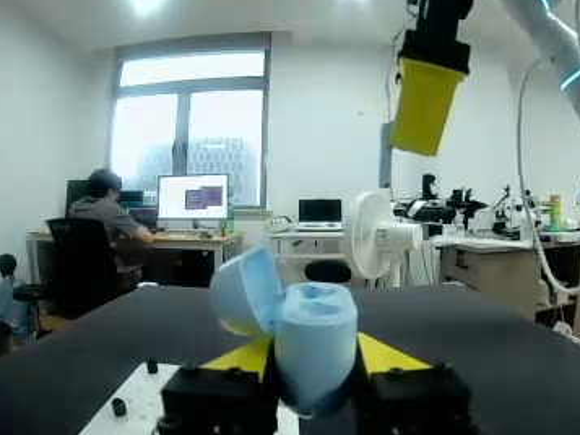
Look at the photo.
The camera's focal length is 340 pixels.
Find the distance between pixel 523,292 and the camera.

~1.29 m

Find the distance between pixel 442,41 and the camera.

~0.11 m

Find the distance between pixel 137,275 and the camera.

~1.82 m

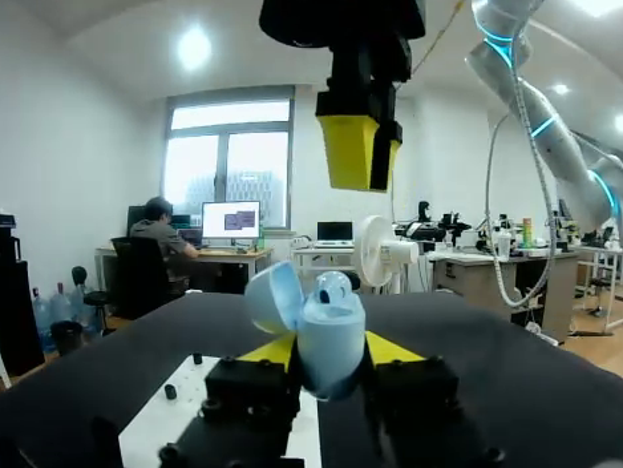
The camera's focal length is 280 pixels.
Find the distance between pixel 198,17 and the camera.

~1.53 m

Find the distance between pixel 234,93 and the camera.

~2.80 m

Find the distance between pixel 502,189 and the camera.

~2.55 m

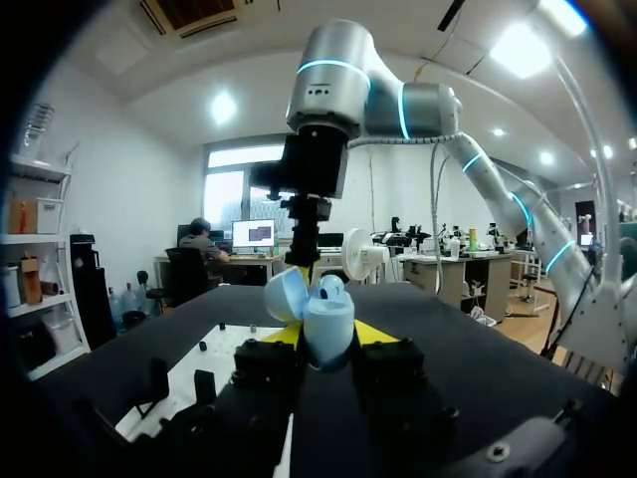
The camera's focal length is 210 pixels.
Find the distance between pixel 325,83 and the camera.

~0.18 m

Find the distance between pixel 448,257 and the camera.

~1.43 m

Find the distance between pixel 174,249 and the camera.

~1.49 m

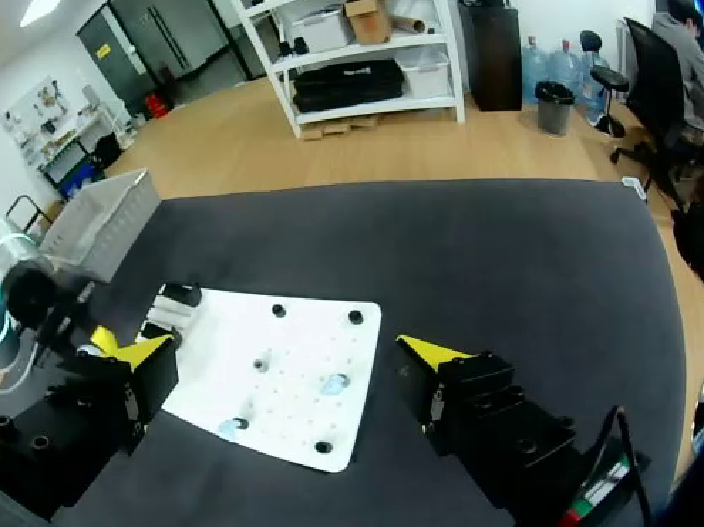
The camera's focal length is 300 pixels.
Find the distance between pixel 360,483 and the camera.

~0.20 m

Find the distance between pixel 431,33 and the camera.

~1.31 m

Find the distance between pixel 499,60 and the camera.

~1.39 m

